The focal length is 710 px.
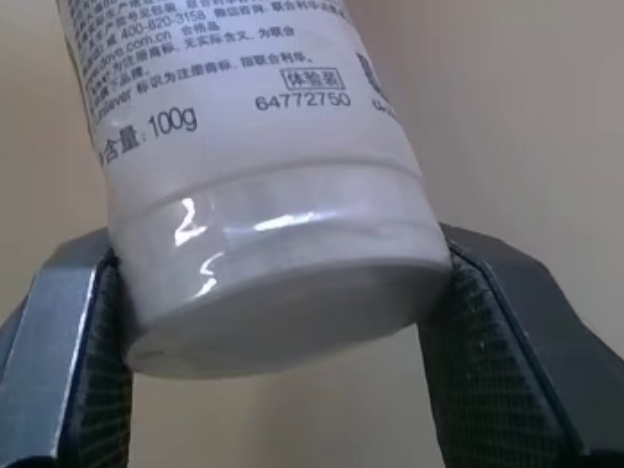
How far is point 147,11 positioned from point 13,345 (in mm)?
45

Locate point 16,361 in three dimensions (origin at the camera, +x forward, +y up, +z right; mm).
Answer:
(62, -12, -27)

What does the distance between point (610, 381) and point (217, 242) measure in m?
0.038

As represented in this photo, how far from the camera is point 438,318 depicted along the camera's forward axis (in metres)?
0.086

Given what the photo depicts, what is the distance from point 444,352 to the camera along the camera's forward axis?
8.5 centimetres

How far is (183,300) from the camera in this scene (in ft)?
0.234

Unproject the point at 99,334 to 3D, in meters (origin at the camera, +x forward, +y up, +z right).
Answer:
(0.068, -0.010, -0.021)

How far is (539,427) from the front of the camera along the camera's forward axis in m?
0.064

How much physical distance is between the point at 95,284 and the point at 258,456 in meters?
0.030

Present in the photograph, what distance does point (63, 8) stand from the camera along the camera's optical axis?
0.316ft

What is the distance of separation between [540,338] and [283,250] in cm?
2.5

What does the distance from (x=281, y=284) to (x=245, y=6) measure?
0.121 feet

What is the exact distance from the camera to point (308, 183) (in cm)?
7.5

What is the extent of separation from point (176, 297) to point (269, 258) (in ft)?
0.034

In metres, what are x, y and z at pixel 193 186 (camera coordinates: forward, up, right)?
(0.075, 0.005, -0.013)

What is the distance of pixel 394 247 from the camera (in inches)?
2.96

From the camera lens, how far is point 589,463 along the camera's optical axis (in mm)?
61

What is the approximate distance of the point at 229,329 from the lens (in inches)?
3.10
